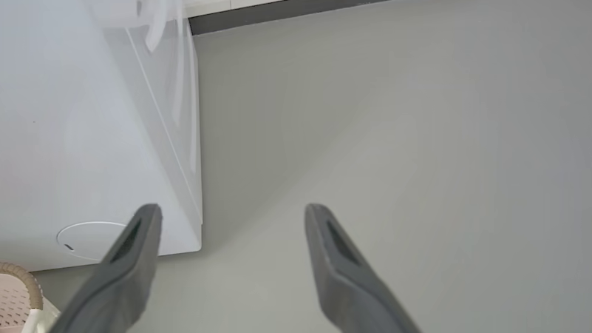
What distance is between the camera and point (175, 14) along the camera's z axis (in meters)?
0.604

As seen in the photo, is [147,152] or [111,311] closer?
[111,311]

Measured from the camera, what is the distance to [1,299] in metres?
0.366

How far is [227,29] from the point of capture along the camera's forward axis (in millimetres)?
884

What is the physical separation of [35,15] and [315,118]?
20.40 inches

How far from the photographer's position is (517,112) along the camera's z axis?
2.222ft

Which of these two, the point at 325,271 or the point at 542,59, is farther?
the point at 542,59

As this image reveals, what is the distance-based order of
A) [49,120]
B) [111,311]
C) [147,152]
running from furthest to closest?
[147,152] → [49,120] → [111,311]

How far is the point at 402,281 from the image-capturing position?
0.493 m

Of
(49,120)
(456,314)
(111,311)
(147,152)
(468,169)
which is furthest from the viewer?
(468,169)

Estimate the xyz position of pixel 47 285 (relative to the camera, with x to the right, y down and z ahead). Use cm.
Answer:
(-36.2, 17.3, 46.2)

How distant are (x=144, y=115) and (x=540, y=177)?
56.9 cm

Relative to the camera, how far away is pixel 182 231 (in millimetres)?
434

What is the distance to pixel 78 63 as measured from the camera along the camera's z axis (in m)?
0.232

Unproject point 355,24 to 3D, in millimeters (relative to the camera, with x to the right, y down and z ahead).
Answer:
(126, -314, 860)

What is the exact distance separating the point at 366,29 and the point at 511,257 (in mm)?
549

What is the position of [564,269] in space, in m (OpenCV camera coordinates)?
(0.335, 0.131, 0.503)

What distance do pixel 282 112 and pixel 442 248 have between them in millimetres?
353

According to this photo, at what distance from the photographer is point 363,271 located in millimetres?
87

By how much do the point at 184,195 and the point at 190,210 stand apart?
3.1 cm

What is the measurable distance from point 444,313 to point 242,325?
0.251 meters

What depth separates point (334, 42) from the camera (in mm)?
823

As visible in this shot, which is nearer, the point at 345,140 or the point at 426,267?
the point at 426,267
